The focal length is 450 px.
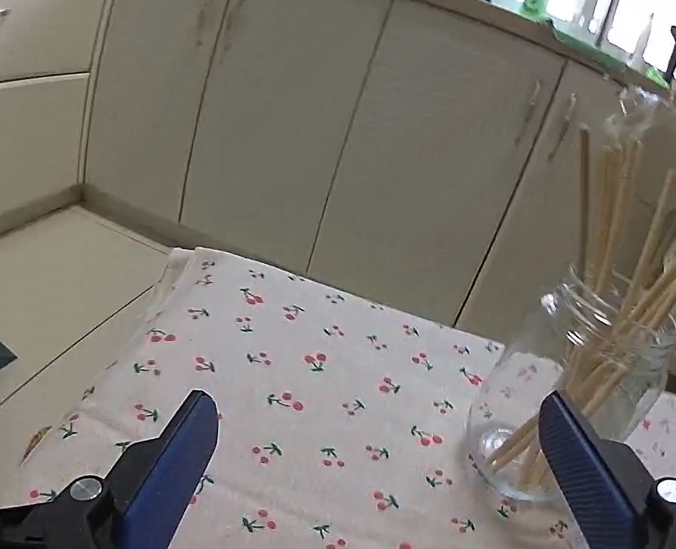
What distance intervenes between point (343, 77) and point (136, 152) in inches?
23.72

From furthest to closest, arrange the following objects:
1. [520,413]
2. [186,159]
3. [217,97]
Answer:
[186,159]
[217,97]
[520,413]

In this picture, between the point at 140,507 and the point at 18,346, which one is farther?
the point at 18,346

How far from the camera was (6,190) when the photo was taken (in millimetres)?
913

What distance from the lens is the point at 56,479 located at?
0.147 m

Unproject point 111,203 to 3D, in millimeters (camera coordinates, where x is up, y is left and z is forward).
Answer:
(206, 664, 1201)

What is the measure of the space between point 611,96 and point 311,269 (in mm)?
790

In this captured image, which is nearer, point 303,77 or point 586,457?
point 586,457

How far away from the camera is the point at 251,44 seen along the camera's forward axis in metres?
0.919

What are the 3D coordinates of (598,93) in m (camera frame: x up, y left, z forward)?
(0.367, -0.517, 0.754)

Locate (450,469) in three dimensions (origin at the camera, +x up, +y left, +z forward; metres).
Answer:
(-0.106, -0.060, 0.225)

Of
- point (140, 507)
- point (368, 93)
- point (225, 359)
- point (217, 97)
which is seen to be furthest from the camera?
point (217, 97)

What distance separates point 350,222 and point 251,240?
264 mm

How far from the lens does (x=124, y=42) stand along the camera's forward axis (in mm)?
992

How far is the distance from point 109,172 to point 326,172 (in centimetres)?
65.4

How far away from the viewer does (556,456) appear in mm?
97

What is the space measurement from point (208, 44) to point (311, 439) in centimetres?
100.0

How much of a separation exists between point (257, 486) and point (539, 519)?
150 mm

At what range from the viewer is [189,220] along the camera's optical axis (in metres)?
1.150

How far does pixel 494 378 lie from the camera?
22.1 centimetres

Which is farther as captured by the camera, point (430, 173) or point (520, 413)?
point (430, 173)

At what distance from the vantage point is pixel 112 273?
3.309ft

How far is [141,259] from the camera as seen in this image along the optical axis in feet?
3.592
